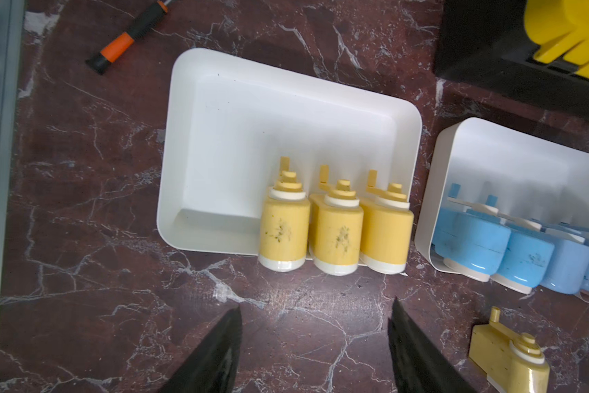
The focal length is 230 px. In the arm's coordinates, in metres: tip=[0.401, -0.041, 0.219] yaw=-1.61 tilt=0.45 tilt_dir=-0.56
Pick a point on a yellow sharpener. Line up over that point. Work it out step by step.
Yellow sharpener: at (387, 213)
Spot straight below the gripper: (285, 236)
Gap right in the image ≈ 0.101 m
Gap up in the image ≈ 0.014 m
Image right, in the arm's axes = (cos(yaw), sin(yaw)) = (cos(-1.61), sin(-1.61)) = (-0.039, -0.999)
Image up, in the arm's axes = (-sin(yaw), cos(yaw)) = (0.999, -0.039)
Move = gap right × image right + gap up × image up = 0.101 × (-0.039, -0.999) + 0.014 × (0.999, -0.039) = (0.010, -0.101) m
New position = tip + move = (0.401, -0.041) + (0.010, -0.101) = (0.411, -0.142) m
Distance to move = √(0.010² + (-0.101)²) = 0.101 m
Lined up before the move (within 0.02 m)? 0.101 ≥ 0.02, so no
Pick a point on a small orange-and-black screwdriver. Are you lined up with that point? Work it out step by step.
Small orange-and-black screwdriver: at (156, 10)
Spot straight below the gripper: (285, 236)
Gap right in the image ≈ -0.121 m
Gap up in the image ≈ 0.207 m
Image right, in the arm's axes = (cos(yaw), sin(yaw)) = (cos(-1.61), sin(-1.61)) = (-0.039, -0.999)
Image up, in the arm's axes = (-sin(yaw), cos(yaw)) = (0.999, -0.039)
Move = gap right × image right + gap up × image up = -0.121 × (-0.039, -0.999) + 0.207 × (0.999, -0.039) = (0.212, 0.113) m
New position = tip + move = (0.401, -0.041) + (0.212, 0.113) = (0.613, 0.072) m
Distance to move = √(0.212² + 0.113²) = 0.240 m
Lined up (within 0.02 m)? 0.240 ≥ 0.02, so no
